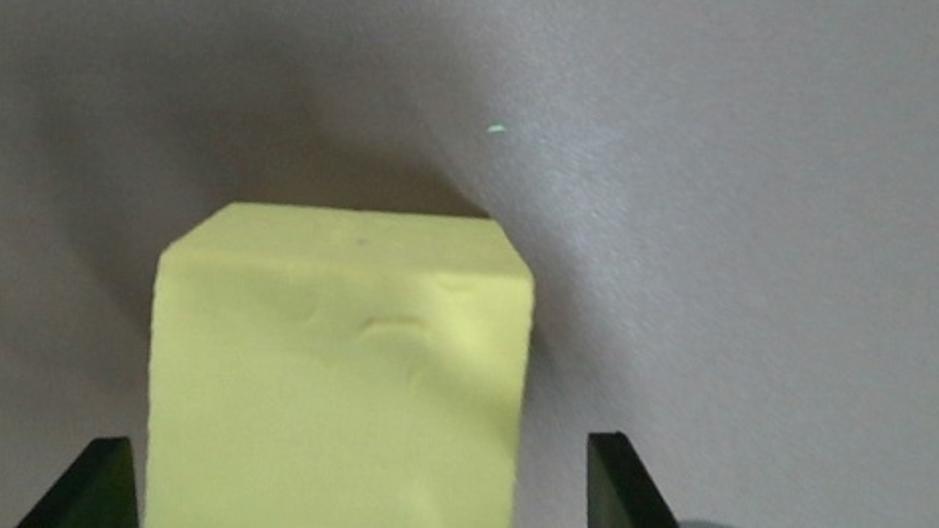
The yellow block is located 0.051 m from the end effector's fingertips.
